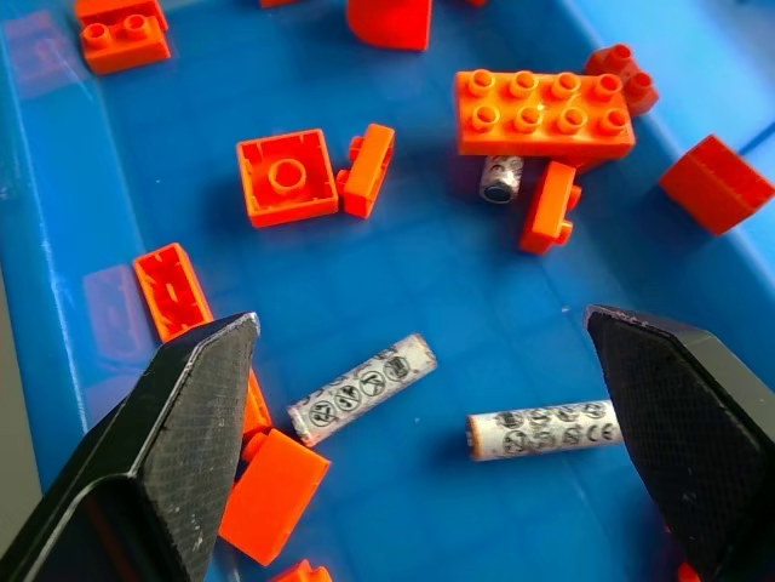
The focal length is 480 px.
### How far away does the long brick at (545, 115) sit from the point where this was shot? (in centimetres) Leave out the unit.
16.7

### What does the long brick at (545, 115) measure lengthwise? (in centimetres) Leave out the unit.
5.9

